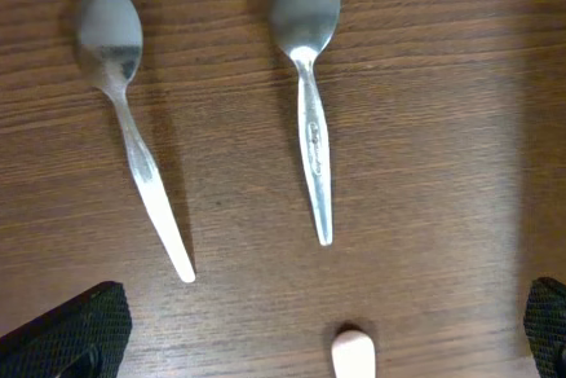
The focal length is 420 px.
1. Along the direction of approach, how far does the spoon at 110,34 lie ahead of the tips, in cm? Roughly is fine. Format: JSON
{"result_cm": 9}
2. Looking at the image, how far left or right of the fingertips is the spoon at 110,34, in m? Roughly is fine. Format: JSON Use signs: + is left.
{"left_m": 0.09}
